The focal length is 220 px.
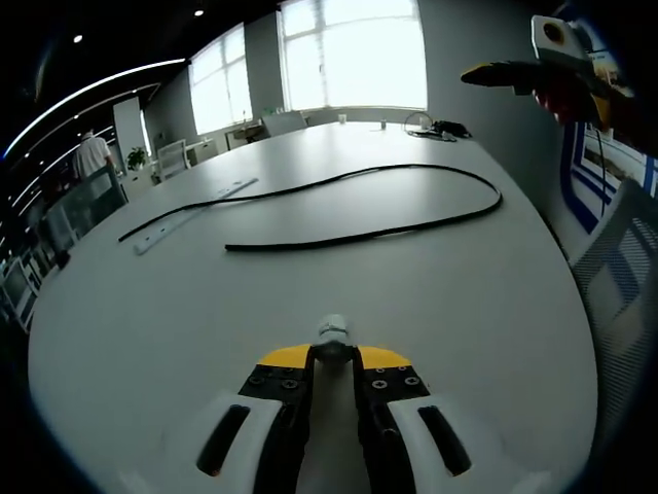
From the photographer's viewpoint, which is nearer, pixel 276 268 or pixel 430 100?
pixel 276 268

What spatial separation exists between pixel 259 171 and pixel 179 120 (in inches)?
218.76

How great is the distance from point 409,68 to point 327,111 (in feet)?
3.70

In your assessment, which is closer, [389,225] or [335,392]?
[335,392]

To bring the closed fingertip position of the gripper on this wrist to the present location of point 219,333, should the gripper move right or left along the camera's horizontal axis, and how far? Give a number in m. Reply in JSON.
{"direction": "left", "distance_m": 0.093}

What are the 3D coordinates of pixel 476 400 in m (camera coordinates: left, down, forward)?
(-0.090, 0.094, 0.089)

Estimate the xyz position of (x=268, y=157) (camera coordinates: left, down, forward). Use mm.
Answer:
(206, -294, 639)

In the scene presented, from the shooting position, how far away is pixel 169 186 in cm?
57.4

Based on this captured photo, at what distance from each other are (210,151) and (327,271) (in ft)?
12.38

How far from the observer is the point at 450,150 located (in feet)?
2.09

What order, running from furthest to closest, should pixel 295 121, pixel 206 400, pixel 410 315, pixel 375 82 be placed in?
pixel 375 82
pixel 295 121
pixel 410 315
pixel 206 400

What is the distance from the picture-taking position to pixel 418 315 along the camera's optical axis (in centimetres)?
15.1

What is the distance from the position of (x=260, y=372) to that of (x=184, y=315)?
0.13 meters

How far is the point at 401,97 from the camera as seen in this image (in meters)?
1.83

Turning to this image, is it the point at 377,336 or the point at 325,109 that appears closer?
the point at 377,336

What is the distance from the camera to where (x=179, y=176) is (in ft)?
2.21

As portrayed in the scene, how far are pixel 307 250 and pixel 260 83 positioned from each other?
11.357ft

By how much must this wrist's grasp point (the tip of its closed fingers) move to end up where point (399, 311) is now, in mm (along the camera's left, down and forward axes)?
(-47, -12, 41)

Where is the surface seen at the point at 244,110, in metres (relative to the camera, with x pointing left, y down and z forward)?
(1.480, -2.311, 2.892)

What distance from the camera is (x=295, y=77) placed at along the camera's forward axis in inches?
87.12

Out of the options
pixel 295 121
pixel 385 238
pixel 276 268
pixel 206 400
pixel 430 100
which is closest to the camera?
pixel 206 400

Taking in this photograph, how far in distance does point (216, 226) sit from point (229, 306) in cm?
16.4

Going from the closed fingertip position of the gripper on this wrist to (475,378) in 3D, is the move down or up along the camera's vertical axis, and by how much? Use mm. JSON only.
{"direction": "down", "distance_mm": 26}

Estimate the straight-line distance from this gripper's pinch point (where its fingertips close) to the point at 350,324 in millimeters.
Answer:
36

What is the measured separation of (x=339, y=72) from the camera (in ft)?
6.38

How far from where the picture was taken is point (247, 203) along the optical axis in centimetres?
34.4

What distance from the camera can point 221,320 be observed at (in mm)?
157
